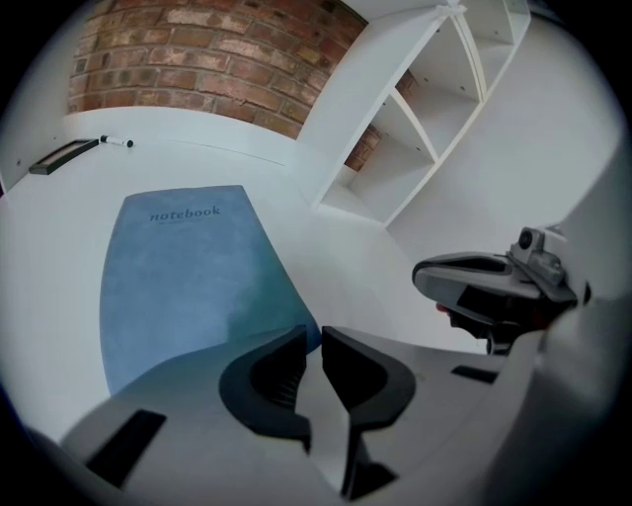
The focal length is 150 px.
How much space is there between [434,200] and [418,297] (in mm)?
569

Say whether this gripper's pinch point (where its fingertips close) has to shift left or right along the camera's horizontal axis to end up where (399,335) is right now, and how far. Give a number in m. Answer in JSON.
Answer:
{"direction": "right", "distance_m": 0.107}

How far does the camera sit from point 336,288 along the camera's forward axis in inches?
7.03

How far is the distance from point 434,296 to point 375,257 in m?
0.196

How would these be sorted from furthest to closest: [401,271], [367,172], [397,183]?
[367,172] > [397,183] > [401,271]

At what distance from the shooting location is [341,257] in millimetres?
226

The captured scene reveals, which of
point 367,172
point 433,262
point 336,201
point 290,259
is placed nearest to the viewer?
point 433,262

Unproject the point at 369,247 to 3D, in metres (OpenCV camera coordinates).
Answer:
(0.113, -0.011, 0.304)

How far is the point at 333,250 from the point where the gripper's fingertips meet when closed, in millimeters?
132

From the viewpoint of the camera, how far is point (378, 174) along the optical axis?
0.453m

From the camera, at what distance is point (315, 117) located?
290 mm

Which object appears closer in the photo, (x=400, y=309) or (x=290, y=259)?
(x=290, y=259)

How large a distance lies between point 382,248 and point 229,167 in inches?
14.81

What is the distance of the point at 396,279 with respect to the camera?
27.4 centimetres

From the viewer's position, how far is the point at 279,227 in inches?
7.83

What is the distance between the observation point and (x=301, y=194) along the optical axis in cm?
31.4

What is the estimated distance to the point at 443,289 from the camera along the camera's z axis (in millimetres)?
89

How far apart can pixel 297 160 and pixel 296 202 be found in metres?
0.157

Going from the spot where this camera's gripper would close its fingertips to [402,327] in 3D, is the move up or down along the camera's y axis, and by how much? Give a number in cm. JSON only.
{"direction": "down", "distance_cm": 5.7}

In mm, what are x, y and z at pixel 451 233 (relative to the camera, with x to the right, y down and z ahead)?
(596, -84, 522)

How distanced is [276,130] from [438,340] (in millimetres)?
674

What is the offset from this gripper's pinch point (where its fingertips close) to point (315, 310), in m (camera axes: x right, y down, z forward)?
(-0.009, 0.004, 0.033)

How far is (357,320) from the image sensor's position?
16.0 cm

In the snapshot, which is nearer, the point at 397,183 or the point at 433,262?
the point at 433,262

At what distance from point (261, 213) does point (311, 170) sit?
6.61 inches

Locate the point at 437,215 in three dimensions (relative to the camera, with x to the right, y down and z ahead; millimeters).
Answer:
(559, -169, 565)

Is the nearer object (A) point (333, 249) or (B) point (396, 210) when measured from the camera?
(A) point (333, 249)
